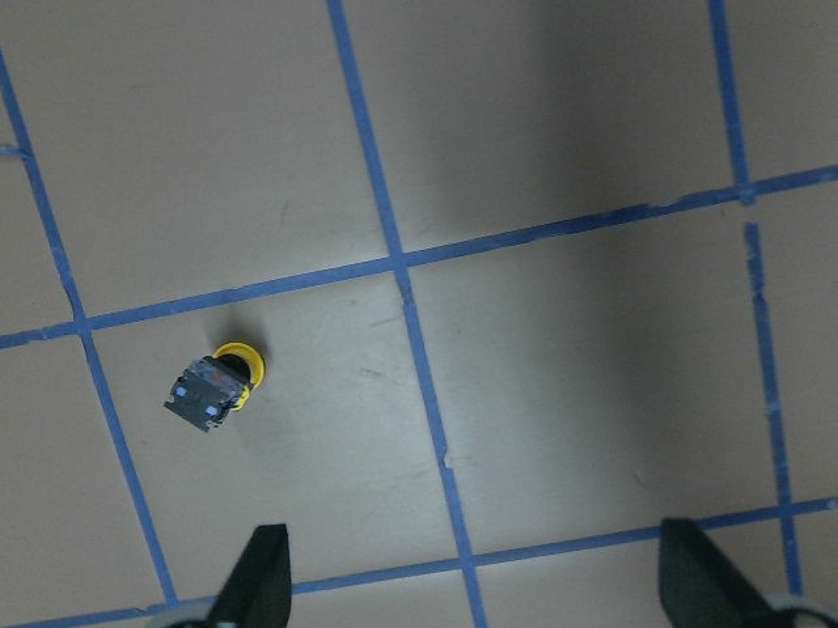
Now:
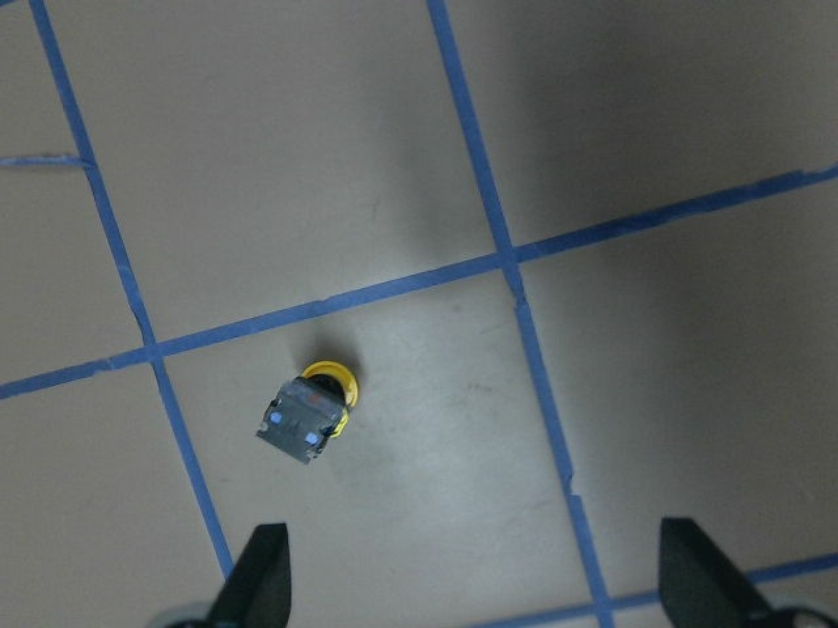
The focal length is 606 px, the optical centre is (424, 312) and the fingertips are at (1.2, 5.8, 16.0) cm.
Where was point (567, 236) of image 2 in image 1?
[450, 246]
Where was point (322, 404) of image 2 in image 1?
[224, 382]
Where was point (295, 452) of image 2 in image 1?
[197, 421]
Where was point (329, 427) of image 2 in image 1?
[229, 402]
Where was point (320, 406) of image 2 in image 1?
[221, 383]
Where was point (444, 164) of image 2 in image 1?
[346, 176]
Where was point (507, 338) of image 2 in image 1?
[395, 331]
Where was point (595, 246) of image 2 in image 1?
[473, 257]
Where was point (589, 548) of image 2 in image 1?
[458, 513]
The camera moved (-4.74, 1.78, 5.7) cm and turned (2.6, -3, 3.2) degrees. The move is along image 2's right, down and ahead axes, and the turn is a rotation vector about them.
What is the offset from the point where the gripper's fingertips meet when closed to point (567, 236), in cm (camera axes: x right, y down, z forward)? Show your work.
Same point in image 1: (450, 246)
Lens distortion: small
Without the rotation = (450, 246) rotated by (-2.6, 3, -3.2) degrees = (479, 271)
Disparity in x = 479 - 567 = -88 px
Pixels from centre = 479 - 424 = 55 px
Depth = (focal length * move right - pixels from centre * move ahead) / disparity = (606 * (-4.74) - 55 * 5.7) / (-88) = (-2872.44 - 313.5) / (-88) = -3185.94 / (-88) = 36.2 cm
Right of the camera = (x - centre x) * depth / focal length = (567 - 424) * 36.2 / 606 = 8.5 cm
Down from the camera = (y - centre y) * depth / focal length = (236 - 312) * 36.2 / 606 = -4.5 cm
From the fingertips = (right, down, depth) - fingertips = (8.5, -4.5, 36.2) - (1.2, 5.8, 16.0) = (7.3, -10.3, 20.2) cm
Between the fingers? no
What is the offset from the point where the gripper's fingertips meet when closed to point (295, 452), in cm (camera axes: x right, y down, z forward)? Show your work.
Same point in image 1: (197, 421)
Lens distortion: small
Without the rotation = (197, 421) rotated by (-2.6, 3, -3.2) degrees = (238, 459)
Disparity in x = 238 - 295 = -57 px
Pixels from centre = 238 - 424 = -186 px
Depth = (focal length * move right - pixels from centre * move ahead) / disparity = (606 * (-4.74) - (-186) * 5.7) / (-57) = (-2872.44 - (-1060.2)) / (-57) = -1812.24 / (-57) = 31.8 cm
Right of the camera = (x - centre x) * depth / focal length = (295 - 424) * 31.8 / 606 = -6.8 cm
Down from the camera = (y - centre y) * depth / focal length = (452 - 312) * 31.8 / 606 = 7.3 cm
From the fingertips = (right, down, depth) - fingertips = (-6.8, 7.3, 31.8) - (1.2, 5.8, 16.0) = (-8.0, 1.5, 15.8) cm
Between the fingers? no
